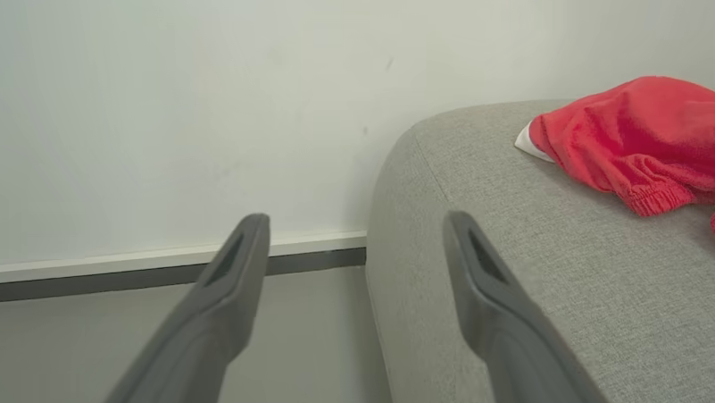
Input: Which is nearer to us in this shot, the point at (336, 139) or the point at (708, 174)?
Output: The point at (708, 174)
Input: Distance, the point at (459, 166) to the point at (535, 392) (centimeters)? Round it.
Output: 33 cm
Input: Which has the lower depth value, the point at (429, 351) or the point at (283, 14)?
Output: The point at (429, 351)
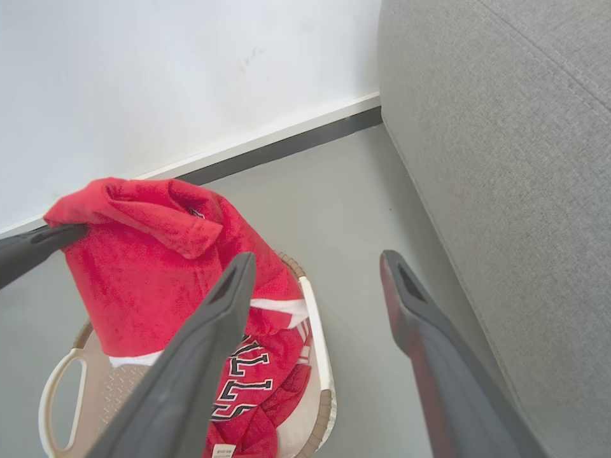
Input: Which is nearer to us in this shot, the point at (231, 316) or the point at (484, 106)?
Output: The point at (231, 316)
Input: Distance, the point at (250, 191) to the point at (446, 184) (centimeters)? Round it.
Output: 44 cm
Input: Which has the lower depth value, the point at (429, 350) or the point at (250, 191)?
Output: The point at (429, 350)
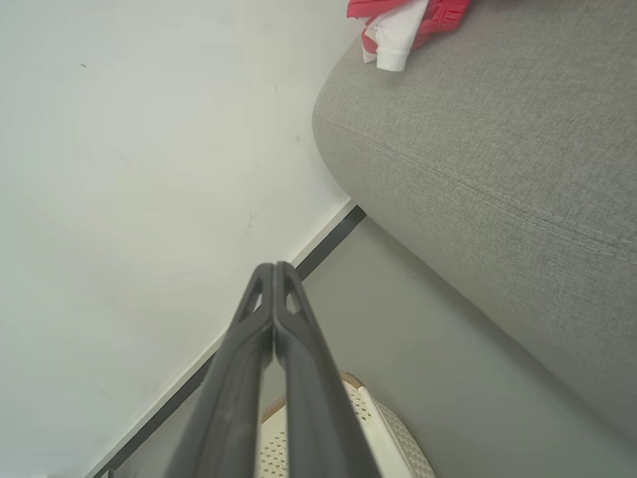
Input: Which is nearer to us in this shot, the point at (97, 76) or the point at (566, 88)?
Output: The point at (566, 88)
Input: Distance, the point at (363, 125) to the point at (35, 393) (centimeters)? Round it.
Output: 89 cm
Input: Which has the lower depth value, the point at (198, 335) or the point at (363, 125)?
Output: The point at (363, 125)
